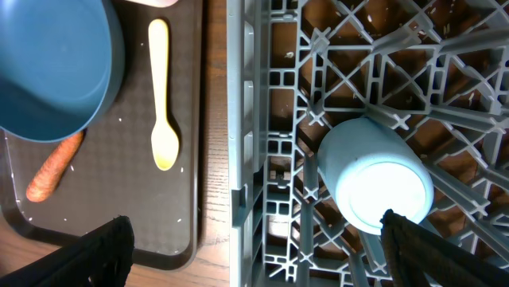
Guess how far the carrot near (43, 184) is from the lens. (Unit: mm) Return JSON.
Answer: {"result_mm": 325}
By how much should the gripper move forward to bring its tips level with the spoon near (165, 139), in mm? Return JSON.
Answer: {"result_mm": 193}
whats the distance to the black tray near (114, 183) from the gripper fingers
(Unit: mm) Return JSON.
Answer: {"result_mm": 291}
